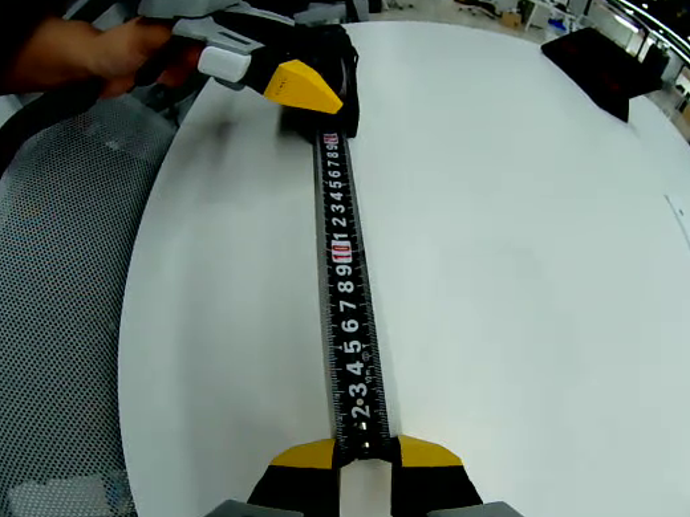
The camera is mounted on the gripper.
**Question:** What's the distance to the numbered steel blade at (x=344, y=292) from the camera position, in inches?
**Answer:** 5.1in

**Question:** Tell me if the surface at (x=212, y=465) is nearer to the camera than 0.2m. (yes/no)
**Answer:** Yes

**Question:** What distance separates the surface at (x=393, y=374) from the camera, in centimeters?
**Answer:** 12.8cm

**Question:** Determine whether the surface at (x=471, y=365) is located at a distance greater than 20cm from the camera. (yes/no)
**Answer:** No

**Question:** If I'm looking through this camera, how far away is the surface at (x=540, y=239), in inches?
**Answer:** 6.0in

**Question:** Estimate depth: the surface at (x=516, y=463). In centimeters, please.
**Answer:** 9.6cm

